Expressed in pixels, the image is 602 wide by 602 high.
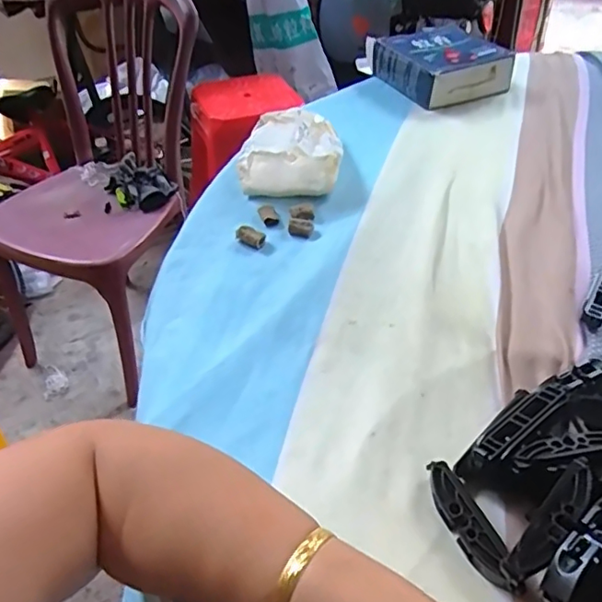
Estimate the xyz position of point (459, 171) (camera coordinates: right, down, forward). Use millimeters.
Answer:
(177, -144, 631)

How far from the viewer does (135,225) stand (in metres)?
1.323

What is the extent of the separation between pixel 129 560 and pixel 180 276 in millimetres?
276

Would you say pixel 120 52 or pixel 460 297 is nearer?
pixel 460 297

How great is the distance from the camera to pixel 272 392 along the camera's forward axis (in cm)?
41.1

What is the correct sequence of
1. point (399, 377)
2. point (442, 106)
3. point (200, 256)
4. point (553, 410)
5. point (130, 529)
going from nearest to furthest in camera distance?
point (130, 529) → point (553, 410) → point (399, 377) → point (200, 256) → point (442, 106)

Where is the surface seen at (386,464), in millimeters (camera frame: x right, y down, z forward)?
(54, 105, 361)

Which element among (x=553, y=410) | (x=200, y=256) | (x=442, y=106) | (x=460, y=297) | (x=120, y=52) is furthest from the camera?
(x=120, y=52)

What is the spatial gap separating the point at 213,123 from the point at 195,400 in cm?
144.5

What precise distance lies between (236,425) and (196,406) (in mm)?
33

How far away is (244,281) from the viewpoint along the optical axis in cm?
50.1

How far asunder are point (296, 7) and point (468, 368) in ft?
6.902

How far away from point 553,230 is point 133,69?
138.0cm

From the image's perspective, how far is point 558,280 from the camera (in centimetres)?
49.0

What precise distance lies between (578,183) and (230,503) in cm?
52.8

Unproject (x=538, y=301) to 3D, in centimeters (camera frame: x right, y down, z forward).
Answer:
(19.7, 0.0, 46.8)

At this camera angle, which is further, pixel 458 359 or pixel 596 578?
pixel 458 359

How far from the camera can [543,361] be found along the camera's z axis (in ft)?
1.373

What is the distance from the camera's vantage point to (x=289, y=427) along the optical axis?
38.7cm

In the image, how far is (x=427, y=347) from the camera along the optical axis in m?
0.437

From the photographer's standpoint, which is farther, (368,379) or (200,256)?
(200,256)

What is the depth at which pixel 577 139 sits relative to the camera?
696mm

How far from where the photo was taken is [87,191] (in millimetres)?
1462
